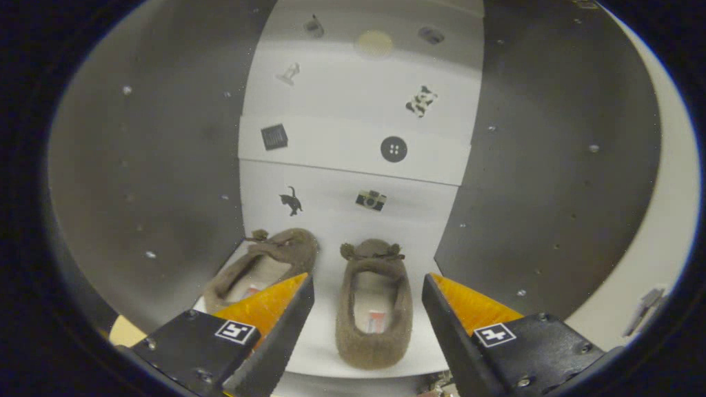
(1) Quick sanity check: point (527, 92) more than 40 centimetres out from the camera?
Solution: No
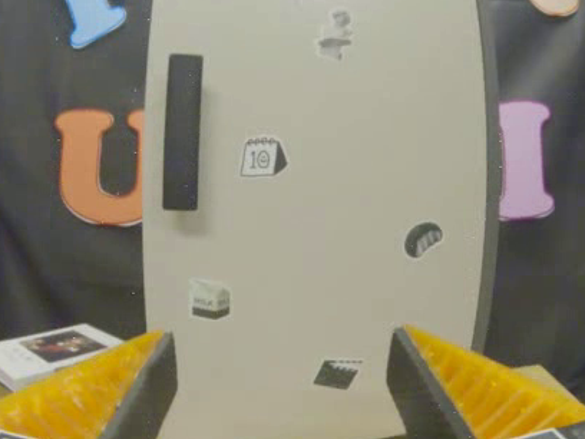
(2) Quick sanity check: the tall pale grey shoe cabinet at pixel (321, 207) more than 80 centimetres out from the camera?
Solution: No
